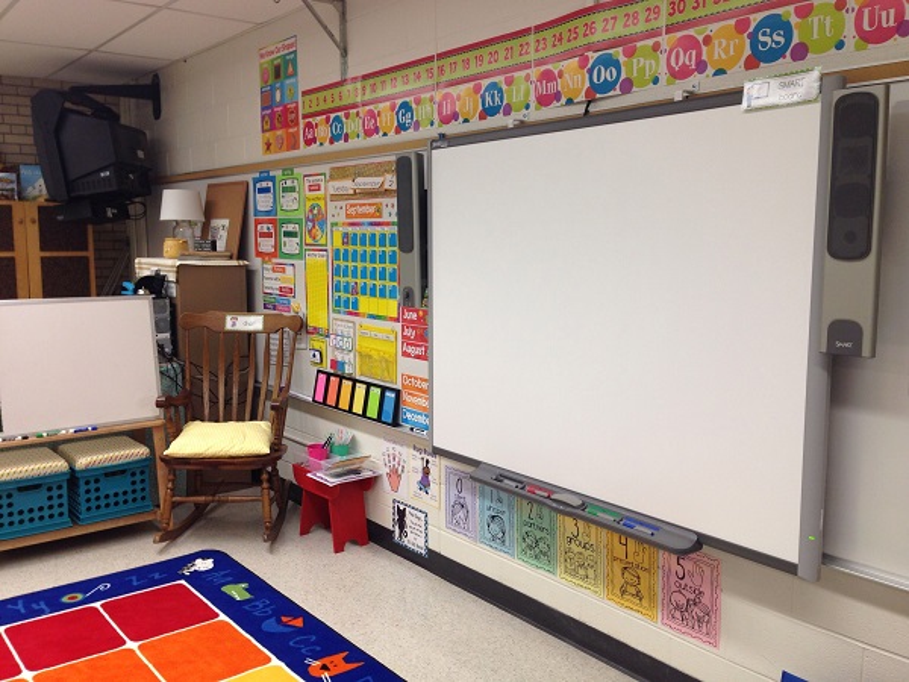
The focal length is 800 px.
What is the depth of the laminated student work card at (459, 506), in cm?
326.0
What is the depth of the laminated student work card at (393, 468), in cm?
362.1
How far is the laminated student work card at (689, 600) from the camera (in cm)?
241.4
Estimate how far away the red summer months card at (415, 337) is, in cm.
336.5
